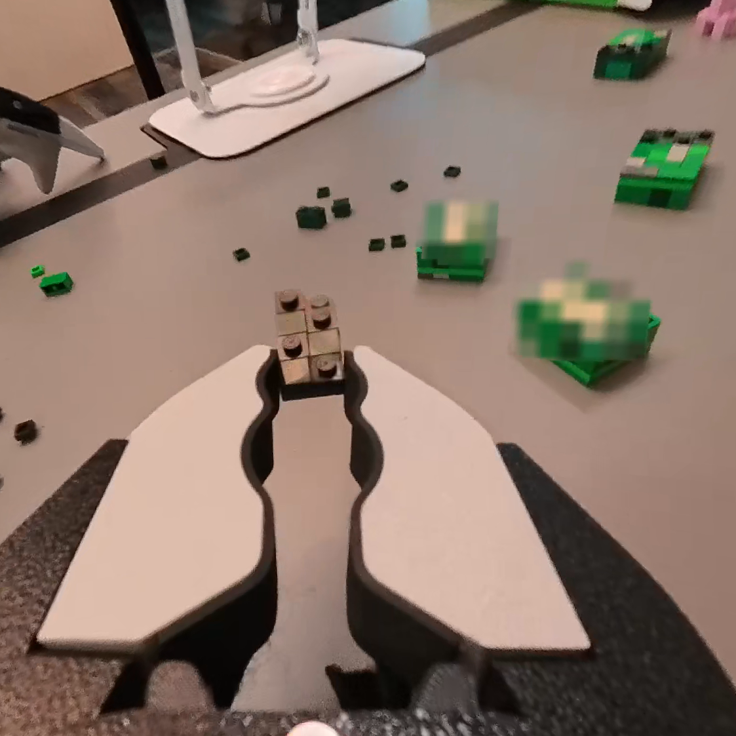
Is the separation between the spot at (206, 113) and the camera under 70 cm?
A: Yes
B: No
A: Yes
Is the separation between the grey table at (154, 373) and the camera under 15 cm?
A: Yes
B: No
B: No
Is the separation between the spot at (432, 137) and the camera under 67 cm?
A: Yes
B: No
A: Yes
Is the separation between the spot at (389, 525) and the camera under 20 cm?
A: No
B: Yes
B: Yes
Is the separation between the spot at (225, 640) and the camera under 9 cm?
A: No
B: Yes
B: Yes
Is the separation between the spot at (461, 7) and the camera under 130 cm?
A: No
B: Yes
B: Yes
